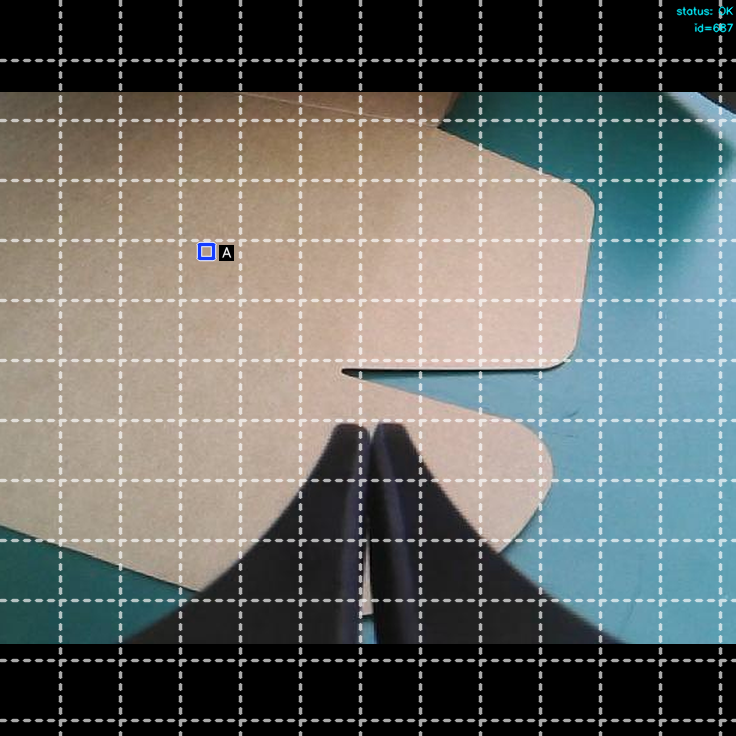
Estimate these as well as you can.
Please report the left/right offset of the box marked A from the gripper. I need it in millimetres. Left 79 mm.
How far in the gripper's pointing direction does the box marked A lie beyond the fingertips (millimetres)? About 205 mm.
